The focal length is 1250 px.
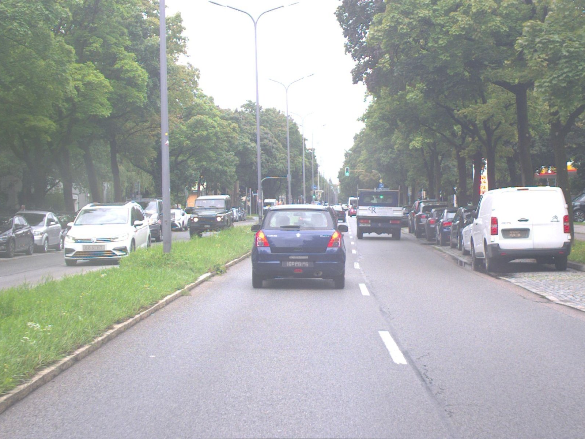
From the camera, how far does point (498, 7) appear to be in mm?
33623

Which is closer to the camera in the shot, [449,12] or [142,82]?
[449,12]

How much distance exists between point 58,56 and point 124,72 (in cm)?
1435

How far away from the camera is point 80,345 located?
39.1ft

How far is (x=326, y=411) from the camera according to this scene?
30.2 feet

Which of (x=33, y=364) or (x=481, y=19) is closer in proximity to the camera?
(x=33, y=364)

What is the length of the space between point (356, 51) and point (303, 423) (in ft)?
120

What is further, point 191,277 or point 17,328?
point 191,277

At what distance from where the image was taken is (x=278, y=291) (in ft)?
71.0

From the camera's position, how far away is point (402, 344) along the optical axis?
13.8 metres

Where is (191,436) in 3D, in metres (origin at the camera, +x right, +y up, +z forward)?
(-0.66, -1.41, 8.21)

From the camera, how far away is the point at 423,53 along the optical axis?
1455 inches

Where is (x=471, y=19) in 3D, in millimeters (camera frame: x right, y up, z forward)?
(4873, 5415, 34095)

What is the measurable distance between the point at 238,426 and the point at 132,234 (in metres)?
25.3

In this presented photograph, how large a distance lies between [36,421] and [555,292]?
15247mm

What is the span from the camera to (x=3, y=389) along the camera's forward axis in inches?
349

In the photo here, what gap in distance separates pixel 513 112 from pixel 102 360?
39170mm

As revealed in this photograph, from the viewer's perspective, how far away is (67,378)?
35.5 ft

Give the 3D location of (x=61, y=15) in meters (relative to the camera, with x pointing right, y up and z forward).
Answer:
(-7.41, 6.49, 40.19)

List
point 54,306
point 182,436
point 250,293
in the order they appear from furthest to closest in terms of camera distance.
point 250,293
point 54,306
point 182,436

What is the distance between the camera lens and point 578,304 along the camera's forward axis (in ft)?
66.2

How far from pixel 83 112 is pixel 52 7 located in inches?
655

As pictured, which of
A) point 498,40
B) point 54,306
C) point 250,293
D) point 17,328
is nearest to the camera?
point 17,328
